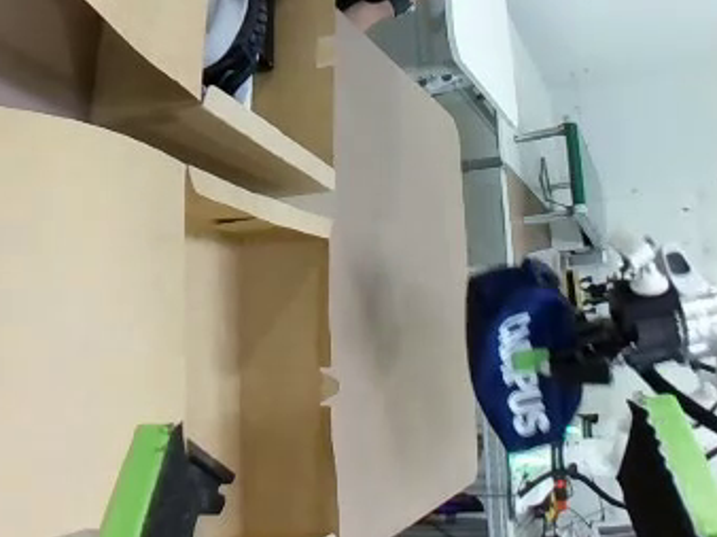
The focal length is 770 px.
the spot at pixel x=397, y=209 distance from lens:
94.9 cm
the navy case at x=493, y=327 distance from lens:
76.5 cm
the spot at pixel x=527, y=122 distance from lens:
224.8 cm
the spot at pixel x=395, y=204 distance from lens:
94.1 cm
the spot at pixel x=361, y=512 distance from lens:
78.3 cm
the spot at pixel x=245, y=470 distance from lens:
57.7 cm
